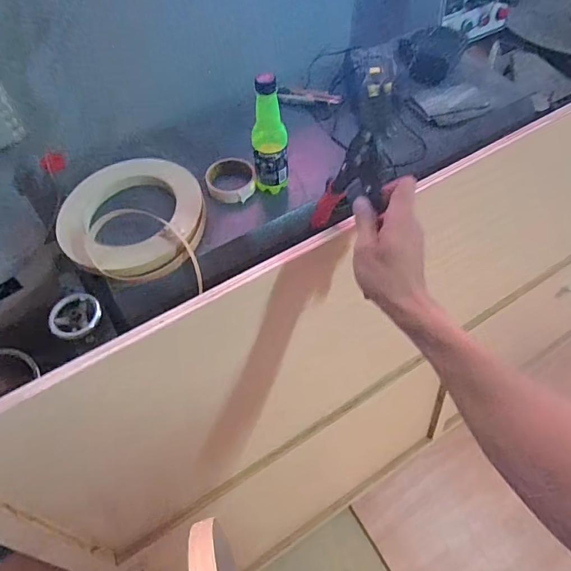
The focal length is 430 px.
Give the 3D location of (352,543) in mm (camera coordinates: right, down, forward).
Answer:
(192, 739, 1233)

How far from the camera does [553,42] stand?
178.6 cm

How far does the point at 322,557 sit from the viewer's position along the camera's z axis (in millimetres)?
1210

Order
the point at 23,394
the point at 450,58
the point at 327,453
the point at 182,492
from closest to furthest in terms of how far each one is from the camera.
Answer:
the point at 23,394
the point at 182,492
the point at 450,58
the point at 327,453

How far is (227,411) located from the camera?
675 mm

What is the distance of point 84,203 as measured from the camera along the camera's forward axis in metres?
0.695

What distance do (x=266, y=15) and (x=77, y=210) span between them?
2.565ft

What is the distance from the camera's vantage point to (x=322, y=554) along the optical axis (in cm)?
121.2

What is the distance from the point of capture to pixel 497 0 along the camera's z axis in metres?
1.069

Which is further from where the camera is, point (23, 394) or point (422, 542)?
point (422, 542)

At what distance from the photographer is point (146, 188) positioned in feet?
2.388

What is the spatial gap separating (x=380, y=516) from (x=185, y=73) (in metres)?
1.341

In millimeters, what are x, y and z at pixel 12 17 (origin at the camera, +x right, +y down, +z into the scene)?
(-521, -513, 821)

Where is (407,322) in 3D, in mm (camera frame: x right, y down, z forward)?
(116, 35, 410)

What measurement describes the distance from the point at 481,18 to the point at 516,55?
0.607 feet

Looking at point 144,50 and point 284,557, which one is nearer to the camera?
point 144,50

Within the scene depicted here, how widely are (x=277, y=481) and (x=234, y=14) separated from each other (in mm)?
1267

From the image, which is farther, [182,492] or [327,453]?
[327,453]

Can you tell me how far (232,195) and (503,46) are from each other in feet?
3.355

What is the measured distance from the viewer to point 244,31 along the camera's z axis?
1120 millimetres

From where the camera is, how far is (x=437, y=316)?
39.4 centimetres

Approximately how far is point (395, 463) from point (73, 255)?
1.082 meters

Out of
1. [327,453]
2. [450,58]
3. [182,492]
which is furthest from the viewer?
[327,453]
